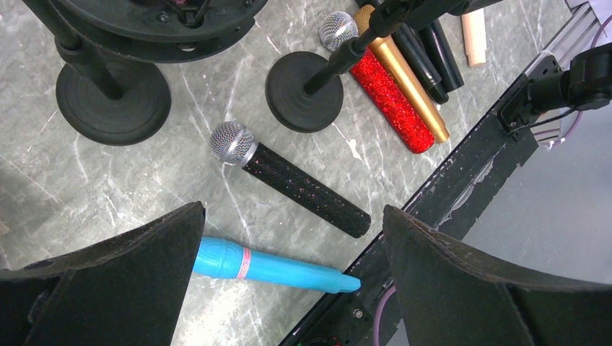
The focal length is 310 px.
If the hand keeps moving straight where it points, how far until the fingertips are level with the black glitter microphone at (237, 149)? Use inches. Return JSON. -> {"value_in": 6.3}
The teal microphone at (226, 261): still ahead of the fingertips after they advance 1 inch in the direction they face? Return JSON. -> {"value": true}
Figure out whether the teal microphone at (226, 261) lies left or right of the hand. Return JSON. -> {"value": "left"}
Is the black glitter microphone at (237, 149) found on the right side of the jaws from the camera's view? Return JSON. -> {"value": false}
